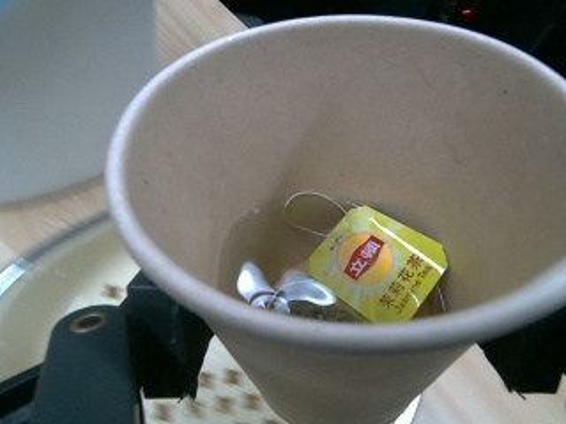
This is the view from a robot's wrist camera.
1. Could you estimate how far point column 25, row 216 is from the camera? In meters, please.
0.301 m
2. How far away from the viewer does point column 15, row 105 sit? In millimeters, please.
245 mm
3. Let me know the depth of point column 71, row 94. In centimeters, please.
26.3 cm
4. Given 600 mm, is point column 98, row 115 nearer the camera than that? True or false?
true
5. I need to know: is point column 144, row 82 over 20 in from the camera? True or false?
false
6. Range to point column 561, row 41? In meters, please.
1.378 m
